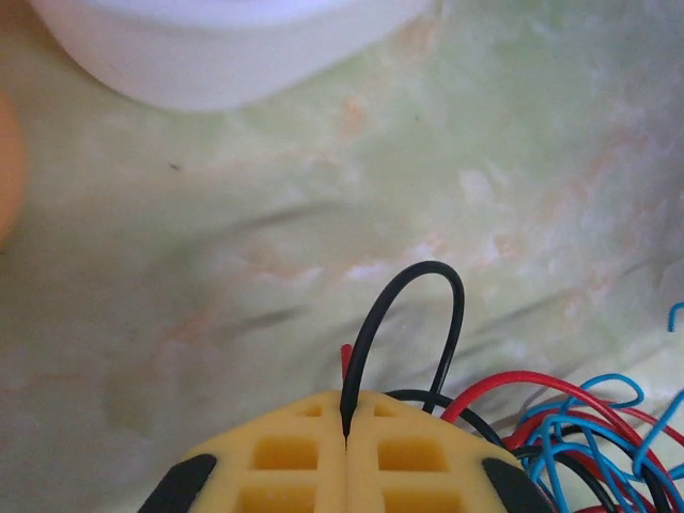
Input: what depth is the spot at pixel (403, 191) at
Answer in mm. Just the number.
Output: 156
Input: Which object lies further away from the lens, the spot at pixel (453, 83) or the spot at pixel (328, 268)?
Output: spot at pixel (453, 83)
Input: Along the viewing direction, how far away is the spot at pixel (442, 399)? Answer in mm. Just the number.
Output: 140
